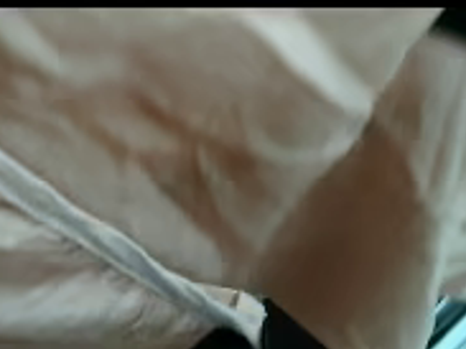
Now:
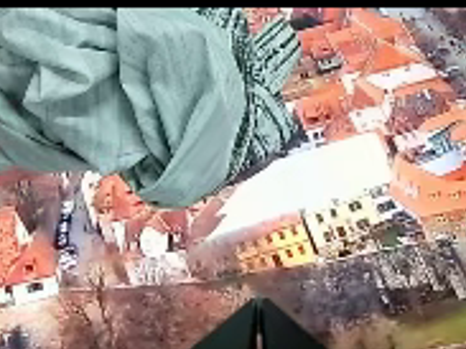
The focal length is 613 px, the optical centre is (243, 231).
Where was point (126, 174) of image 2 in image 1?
out of view
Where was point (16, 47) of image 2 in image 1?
out of view
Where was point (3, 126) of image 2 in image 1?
out of view
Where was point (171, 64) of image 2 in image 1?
out of view
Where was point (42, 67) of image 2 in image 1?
out of view
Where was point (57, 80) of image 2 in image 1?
out of view
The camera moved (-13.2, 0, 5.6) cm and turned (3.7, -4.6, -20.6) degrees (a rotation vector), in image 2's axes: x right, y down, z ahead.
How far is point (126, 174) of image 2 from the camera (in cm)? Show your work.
In image 1: out of view, so can't triangulate
Depth by eye: about 50.3 cm
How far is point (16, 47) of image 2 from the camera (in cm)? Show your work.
In image 1: out of view, so can't triangulate
Depth by eye: about 47.2 cm
